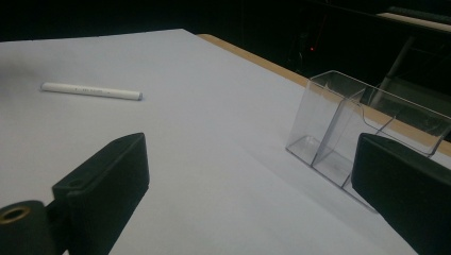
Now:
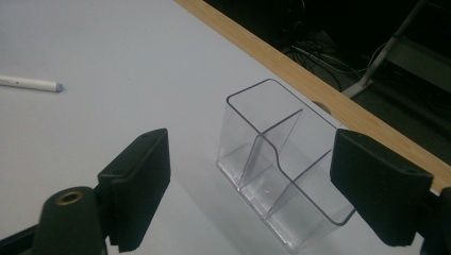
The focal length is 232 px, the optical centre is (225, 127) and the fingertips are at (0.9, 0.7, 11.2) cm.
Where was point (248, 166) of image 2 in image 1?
[322, 145]
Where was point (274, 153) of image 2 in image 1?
[361, 111]
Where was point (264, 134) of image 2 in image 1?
[349, 98]
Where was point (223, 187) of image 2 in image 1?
[296, 165]
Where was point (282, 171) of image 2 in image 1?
[368, 125]
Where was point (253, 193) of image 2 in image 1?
[326, 170]
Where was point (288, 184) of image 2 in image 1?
[376, 132]
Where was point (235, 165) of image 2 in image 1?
[302, 150]
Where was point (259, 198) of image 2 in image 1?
[332, 173]
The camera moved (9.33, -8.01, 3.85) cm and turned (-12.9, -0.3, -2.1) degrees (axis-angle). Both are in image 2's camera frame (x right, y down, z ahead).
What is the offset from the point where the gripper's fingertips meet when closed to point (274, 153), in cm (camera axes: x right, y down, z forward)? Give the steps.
Same point in image 1: (361, 111)
Lens distortion: small
Without the rotation = (361, 111) rotated by (12.9, 0.3, 2.1) degrees = (370, 62)
Disparity in x = 370 − 274 = 96 px
Pixels from centre = 370 − 225 = 145 px
Depth = (focal length × move right − pixels from centre × move ahead) / disparity = (232 × 9.33 − 145 × 3.85) / 96 = (2164.56 − 558.25) / 96 = 1606.31 / 96 = 16.7 cm
Right of the camera = (x − centre x) × depth / focal length = (274 − 225) × 16.7 / 232 = 3.5 cm
Down from the camera = (y − centre y) × depth / focal length = (153 − 127) × 16.7 / 232 = 1.9 cm
Offset = (right, down, depth) − fingertips = (3.5, 1.9, 16.7) − (0.9, 0.7, 11.2) = (2.6, 1.2, 5.5) cm
Is that point where the fingertips would close? no
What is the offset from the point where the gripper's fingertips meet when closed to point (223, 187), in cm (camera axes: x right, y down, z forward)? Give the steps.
Same point in image 1: (296, 165)
Lens distortion: small
Without the rotation = (296, 165) rotated by (12.9, 0.3, 2.1) degrees = (296, 115)
Disparity in x = 296 − 223 = 73 px
Pixels from centre = 296 − 225 = 71 px
Depth = (focal length × move right − pixels from centre × move ahead) / disparity = (232 × 9.33 − 71 × 3.85) / 73 = (2164.56 − 273.35) / 73 = 1891.21 / 73 = 25.9 cm
Right of the camera ≈ -0.1 cm
Down from the camera ≈ 6.8 cm
Offset = (right, down, depth) − fingertips = (-0.1, 6.8, 25.9) − (0.9, 0.7, 11.2) = (-1.0, 6.1, 14.7) cm
Is that point where the fingertips would close? no
